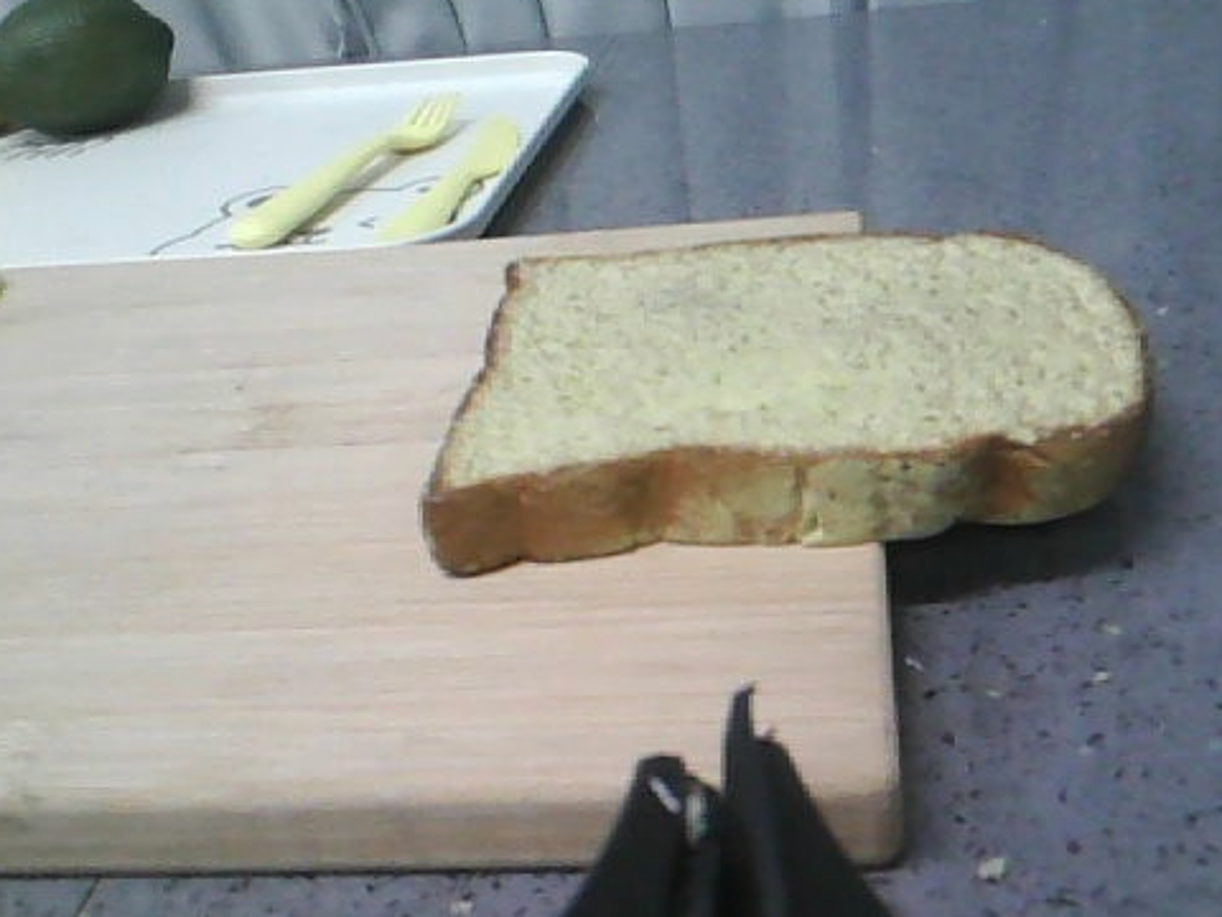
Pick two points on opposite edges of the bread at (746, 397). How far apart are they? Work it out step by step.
True size ≈ 13.9 cm
Edges: (453, 420), (1146, 366)
Size in pixels = √((1146 - 453)² + (420 - 366)²) = 695 px
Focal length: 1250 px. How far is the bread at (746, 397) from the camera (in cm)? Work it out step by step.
Distance = focal length · true size / size in pixels = 1250 · 13.9 / 695 = 25.0 cm
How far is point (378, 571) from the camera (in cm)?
24.3
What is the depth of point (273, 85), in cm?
64.8
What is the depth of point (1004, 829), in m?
0.192
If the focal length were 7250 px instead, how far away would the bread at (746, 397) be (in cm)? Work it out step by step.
Distance = focal length · true size / size in pixels = 7250 · 13.9 / 695 = 145.0 cm
